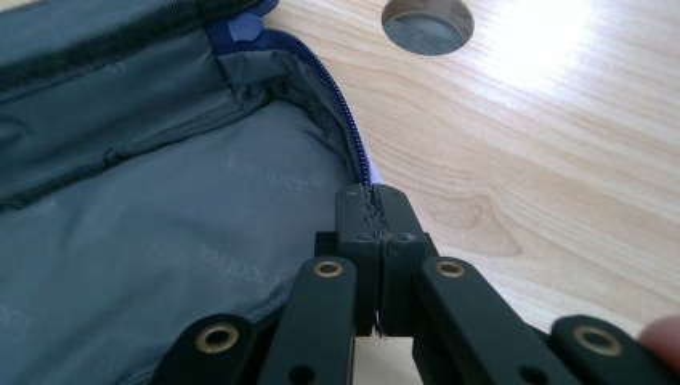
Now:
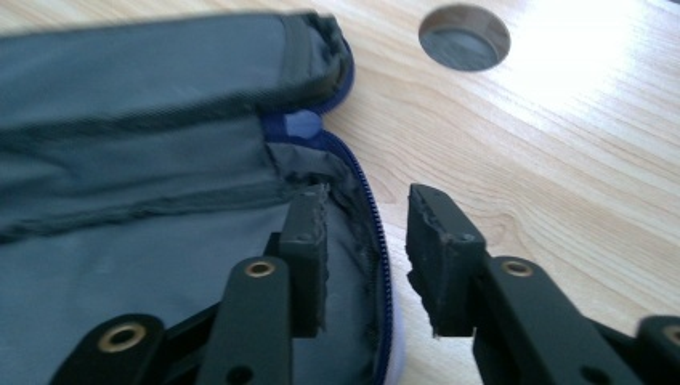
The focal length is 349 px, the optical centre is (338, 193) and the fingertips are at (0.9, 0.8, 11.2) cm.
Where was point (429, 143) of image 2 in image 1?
[398, 130]
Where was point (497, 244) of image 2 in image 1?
[474, 226]
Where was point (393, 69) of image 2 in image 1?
[358, 58]
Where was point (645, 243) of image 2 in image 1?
[618, 212]
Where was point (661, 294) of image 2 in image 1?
[638, 262]
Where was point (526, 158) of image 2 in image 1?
[497, 137]
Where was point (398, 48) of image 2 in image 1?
[361, 37]
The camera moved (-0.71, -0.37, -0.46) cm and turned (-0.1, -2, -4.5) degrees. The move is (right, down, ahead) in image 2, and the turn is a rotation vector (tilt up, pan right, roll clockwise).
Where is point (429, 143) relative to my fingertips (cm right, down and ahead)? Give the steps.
Match in image 1: (398, 130)
Lens distortion: small, but the parallax is too slight for a reliable depth
Estimated depth ≈ 16.9 cm
Right of the camera = (x − centre x) × depth ÷ focal length = (429 − 338) × 16.9 ÷ 349 = 4.4 cm
Down from the camera = (y − centre y) × depth ÷ focal length = (143 − 193) × 16.9 ÷ 349 = -2.4 cm
Offset = (right, down, depth) − fingertips = (4.4, -2.4, 16.9) − (0.9, 0.8, 11.2) = (3.5, -3.2, 5.7) cm
Would closing now pinch that exact spot? no
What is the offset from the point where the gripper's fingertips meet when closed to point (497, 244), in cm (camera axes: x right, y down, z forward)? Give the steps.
Match in image 1: (474, 226)
Lens distortion: small
Without the rotation = (474, 226) rotated by (0.1, 2, 4.5) degrees = (485, 237)
Shift in x = 485 − 497 = -12 px
Pixels from centre = 485 − 338 = 147 px
Depth = (focal length × move right − pixels from centre × move ahead) ÷ shift = (349 × (-0.71) − 147 × (-0.46)) ÷ (-12) = (-247.79 − (-67.62)) ÷ (-12) = -180.17 ÷ (-12) = 15.0 cm
Right of the camera = (x − centre x) × depth ÷ focal length = (497 − 338) × 15.0 ÷ 349 = 6.8 cm
Down from the camera = (y − centre y) × depth ÷ focal length = (244 − 193) × 15.0 ÷ 349 = 2.2 cm
Offset = (right, down, depth) − fingertips = (6.8, 2.2, 15.0) − (0.9, 0.8, 11.2) = (5.9, 1.4, 3.8) cm
Would closing now pinch that exact spot? no
